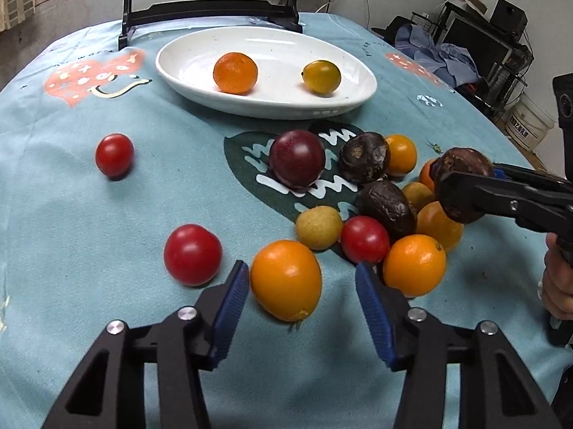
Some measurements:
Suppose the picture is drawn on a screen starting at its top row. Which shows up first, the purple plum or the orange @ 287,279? the purple plum
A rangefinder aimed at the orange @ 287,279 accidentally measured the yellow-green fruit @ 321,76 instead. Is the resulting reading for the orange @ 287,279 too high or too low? too high
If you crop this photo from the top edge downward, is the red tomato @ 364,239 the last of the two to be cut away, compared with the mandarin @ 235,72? yes
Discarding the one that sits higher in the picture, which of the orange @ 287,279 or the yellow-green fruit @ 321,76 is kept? the orange
